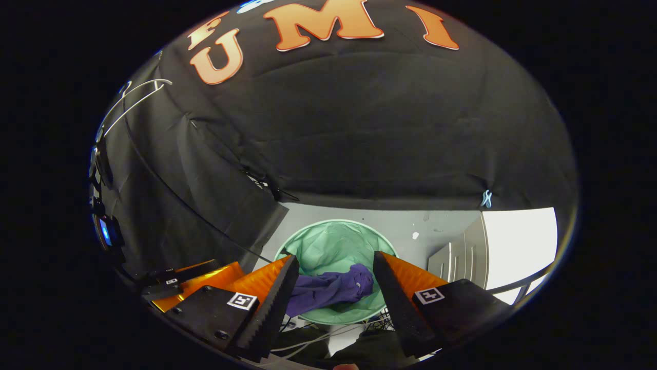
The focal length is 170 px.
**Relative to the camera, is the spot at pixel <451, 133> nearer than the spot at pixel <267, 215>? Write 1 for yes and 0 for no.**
1

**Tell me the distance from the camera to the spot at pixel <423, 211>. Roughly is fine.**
Around 37 inches

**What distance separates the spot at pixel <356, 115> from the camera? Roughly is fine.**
Around 24 inches

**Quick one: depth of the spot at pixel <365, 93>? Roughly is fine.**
Around 20 inches

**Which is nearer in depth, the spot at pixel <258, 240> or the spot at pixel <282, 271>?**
The spot at pixel <282, 271>

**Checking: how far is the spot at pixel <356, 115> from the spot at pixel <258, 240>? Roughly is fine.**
Around 43 inches

